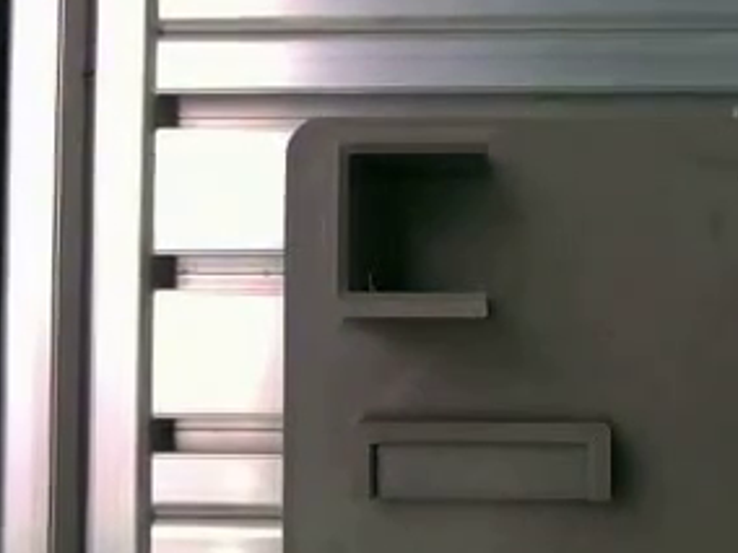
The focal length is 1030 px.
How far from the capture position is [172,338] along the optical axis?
257mm

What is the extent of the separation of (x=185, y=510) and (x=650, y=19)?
166 millimetres

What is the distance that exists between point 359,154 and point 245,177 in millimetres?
54

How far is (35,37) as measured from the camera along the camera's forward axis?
0.851 feet

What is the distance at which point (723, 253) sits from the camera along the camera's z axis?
0.777 feet

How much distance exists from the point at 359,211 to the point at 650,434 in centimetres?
8.7

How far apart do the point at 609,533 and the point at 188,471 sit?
0.336 ft

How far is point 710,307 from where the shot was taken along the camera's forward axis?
237mm

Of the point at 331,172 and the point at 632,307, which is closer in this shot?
the point at 331,172

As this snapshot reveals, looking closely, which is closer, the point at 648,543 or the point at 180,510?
the point at 648,543

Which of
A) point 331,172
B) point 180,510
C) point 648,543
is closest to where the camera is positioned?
point 331,172

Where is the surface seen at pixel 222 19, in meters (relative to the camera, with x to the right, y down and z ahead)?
(-0.036, -0.064, 0.258)

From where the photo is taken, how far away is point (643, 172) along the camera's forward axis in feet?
0.786

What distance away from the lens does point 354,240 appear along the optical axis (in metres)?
0.212

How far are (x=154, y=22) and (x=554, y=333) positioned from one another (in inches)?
4.95

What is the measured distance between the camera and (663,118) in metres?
0.241

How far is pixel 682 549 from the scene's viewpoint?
0.236m

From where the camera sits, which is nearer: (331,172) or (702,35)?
(331,172)

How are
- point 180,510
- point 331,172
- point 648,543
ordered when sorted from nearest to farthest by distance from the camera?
point 331,172 < point 648,543 < point 180,510

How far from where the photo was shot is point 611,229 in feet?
0.787

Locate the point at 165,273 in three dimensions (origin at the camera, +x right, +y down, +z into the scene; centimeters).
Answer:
(-5.0, -0.1, 25.9)

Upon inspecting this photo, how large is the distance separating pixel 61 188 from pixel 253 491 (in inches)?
3.48

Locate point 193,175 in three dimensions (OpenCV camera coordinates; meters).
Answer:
(-0.043, -0.025, 0.257)
